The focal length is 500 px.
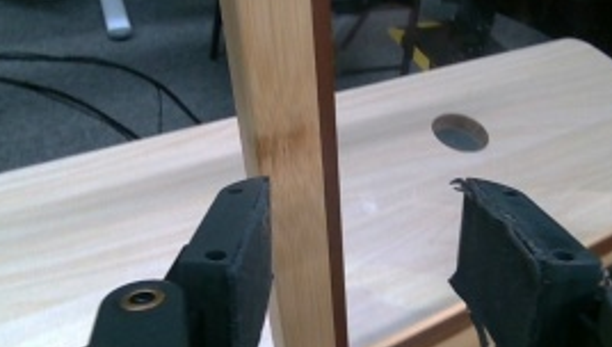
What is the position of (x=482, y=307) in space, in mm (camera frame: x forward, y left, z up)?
(95, -35, -26)

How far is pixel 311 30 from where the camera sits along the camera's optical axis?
0.115 m

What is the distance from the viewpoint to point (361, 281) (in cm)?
16.6

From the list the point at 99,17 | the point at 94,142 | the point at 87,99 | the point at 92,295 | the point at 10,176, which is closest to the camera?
the point at 92,295

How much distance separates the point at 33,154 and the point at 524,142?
1.272 meters

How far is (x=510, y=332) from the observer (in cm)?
8.3

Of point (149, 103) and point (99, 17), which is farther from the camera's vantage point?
point (99, 17)

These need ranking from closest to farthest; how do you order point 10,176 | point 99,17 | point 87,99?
1. point 10,176
2. point 87,99
3. point 99,17

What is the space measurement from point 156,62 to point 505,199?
60.80 inches

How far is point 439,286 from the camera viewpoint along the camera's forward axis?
7.37 inches

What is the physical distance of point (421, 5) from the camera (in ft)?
0.455

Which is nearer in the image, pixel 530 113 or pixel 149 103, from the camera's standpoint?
pixel 530 113

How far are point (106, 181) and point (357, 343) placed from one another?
242mm

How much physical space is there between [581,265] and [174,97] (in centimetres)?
142.6

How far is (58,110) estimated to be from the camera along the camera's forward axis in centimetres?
133.1

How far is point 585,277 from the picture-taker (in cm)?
7.3

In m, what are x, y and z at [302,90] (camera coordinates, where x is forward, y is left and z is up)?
(0.120, 0.001, 0.020)

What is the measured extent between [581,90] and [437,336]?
0.111 metres

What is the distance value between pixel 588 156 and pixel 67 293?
282mm

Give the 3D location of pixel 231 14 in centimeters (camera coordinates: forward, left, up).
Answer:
(10.9, 1.6, 3.4)

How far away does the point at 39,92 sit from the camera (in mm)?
1375

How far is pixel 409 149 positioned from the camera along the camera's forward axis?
0.508 ft
